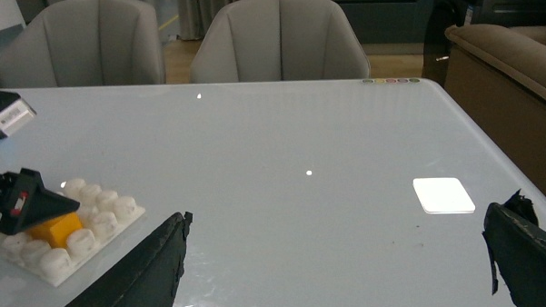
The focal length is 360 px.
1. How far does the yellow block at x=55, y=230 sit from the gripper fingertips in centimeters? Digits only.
39.2
